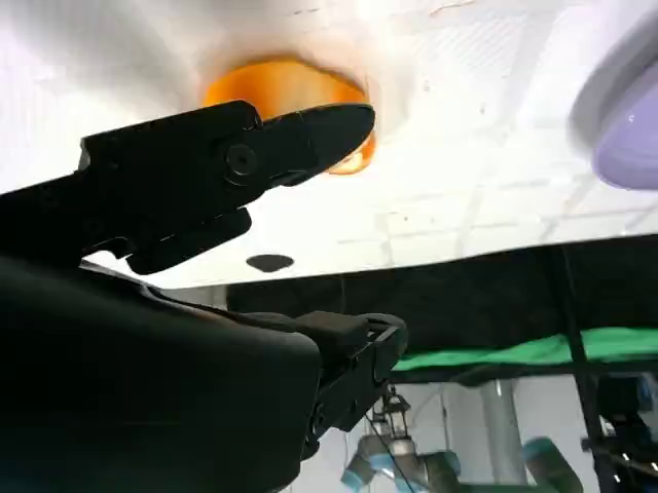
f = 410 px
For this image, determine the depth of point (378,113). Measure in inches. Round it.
9
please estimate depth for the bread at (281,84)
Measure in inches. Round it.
8
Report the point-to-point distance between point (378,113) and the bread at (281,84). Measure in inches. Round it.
3
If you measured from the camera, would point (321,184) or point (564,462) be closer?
point (321,184)
